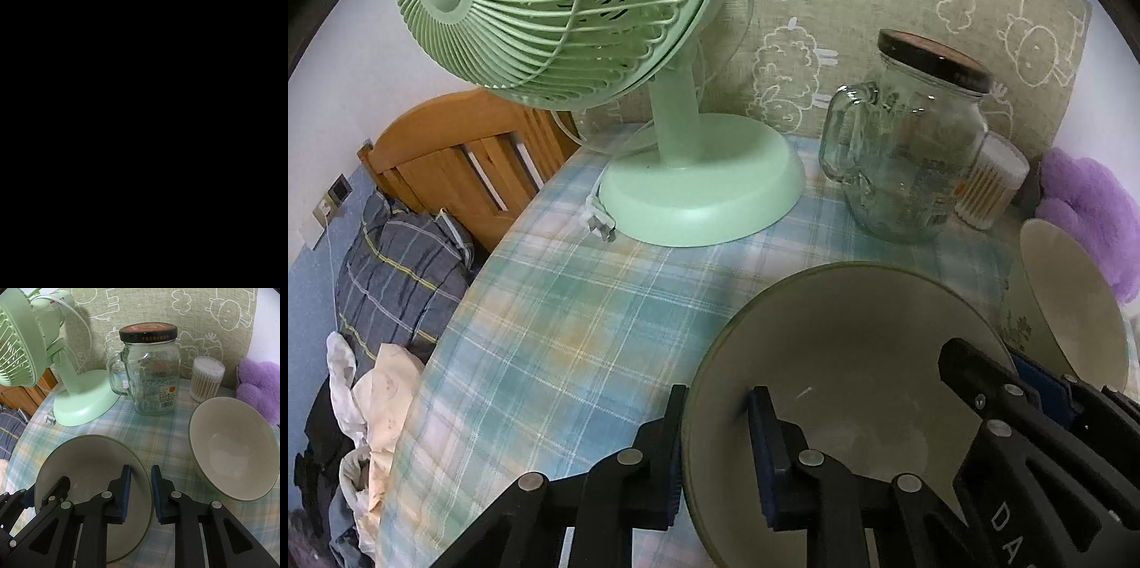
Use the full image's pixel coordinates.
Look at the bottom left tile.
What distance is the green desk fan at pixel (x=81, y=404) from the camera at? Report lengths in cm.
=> approximately 23.7 cm
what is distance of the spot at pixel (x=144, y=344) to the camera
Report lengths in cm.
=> approximately 12.3 cm
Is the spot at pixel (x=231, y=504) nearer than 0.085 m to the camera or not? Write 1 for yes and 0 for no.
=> 0
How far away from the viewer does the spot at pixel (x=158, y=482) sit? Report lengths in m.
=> approximately 0.090 m
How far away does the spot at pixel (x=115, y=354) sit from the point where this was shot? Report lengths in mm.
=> approximately 279 mm
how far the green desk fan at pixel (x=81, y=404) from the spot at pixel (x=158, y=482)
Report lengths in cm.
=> approximately 21.2 cm
